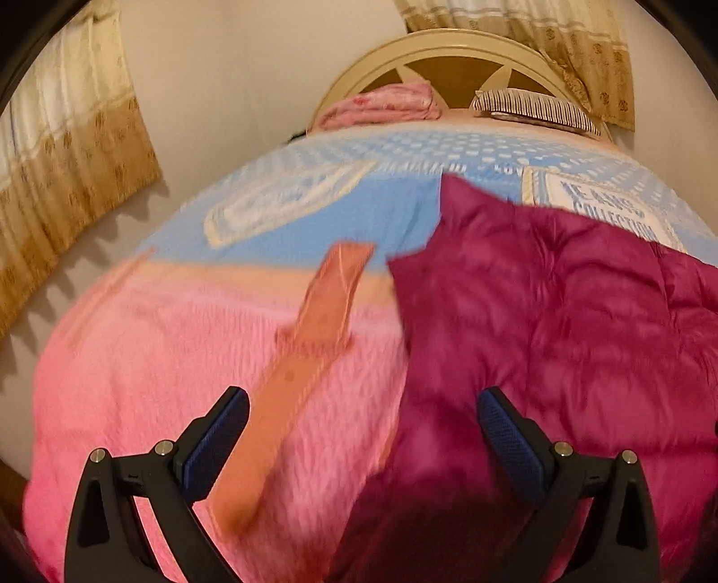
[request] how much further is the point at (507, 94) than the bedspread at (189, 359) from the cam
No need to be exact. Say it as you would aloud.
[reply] six hundred twenty-five millimetres
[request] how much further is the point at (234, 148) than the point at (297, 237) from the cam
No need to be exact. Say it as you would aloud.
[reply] one thousand one hundred ninety-eight millimetres
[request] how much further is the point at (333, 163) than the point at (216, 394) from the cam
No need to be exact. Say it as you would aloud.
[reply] three hundred seventy-one millimetres
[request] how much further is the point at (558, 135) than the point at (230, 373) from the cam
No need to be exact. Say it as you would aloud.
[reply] four hundred ninety-one millimetres
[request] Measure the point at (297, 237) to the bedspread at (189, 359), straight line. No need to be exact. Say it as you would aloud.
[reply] one hundred seventy-nine millimetres
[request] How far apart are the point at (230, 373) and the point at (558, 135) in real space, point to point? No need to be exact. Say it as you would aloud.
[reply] one thousand one hundred seventy-nine millimetres
